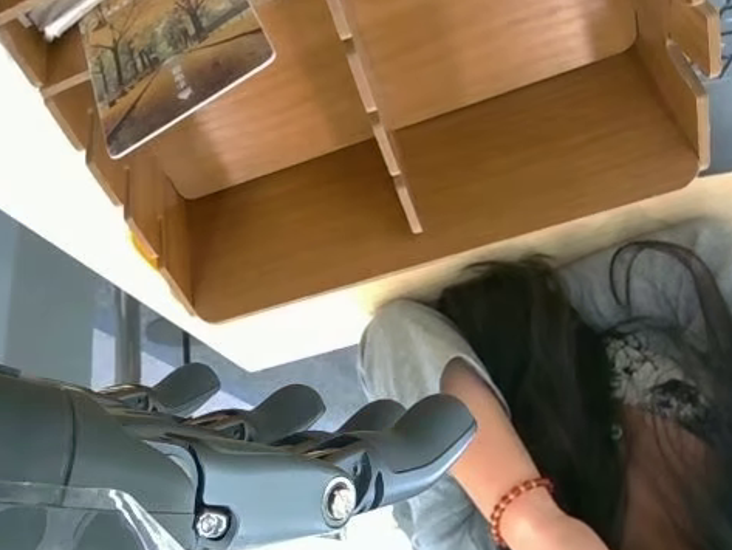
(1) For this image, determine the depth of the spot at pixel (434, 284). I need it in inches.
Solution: 22.7 inches.
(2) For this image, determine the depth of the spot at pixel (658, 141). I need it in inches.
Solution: 9.3 inches.
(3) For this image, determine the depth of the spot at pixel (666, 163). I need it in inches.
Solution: 9.2 inches.
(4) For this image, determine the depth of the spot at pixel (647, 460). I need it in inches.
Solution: 20.3 inches.
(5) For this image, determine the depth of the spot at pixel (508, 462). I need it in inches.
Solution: 18.2 inches.
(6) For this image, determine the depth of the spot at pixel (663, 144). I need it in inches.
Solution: 9.3 inches.
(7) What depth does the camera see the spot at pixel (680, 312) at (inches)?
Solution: 21.1 inches.
